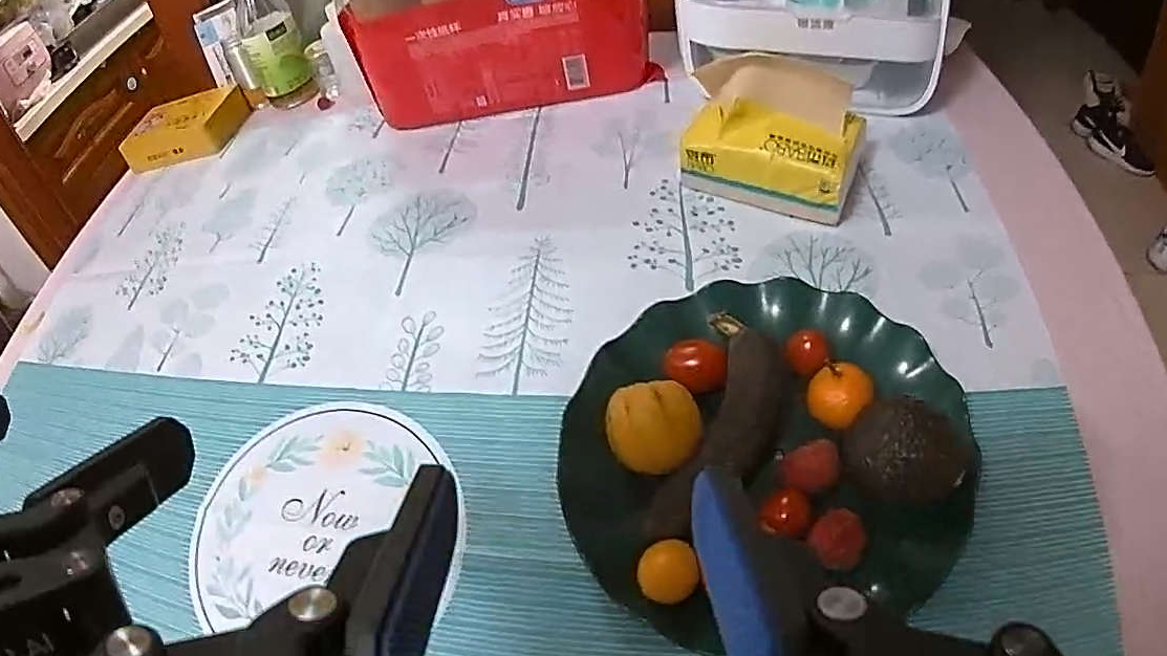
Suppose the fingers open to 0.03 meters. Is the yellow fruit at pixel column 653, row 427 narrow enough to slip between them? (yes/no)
No.
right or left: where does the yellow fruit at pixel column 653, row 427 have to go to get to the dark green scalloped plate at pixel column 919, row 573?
right
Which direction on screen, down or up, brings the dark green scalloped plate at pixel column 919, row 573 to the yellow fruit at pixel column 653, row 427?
up
